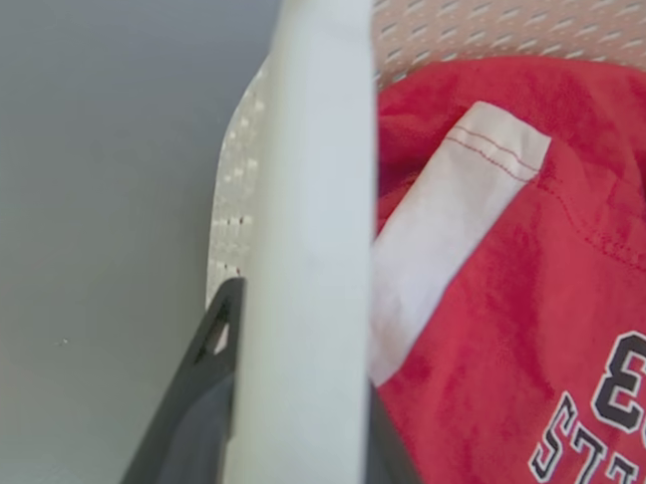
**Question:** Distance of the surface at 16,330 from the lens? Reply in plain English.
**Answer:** The surface at 16,330 sits 16.7 cm from the camera.

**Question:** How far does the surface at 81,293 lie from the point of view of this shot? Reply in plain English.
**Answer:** The surface at 81,293 has a depth from the camera of 17.5 cm.

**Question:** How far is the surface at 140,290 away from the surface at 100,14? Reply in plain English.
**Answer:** distance from the surface at 140,290 to the surface at 100,14 is roughly 11.0 cm

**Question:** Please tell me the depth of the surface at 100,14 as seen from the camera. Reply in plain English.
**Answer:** The distance between the lens and the surface at 100,14 is 18.4 cm.

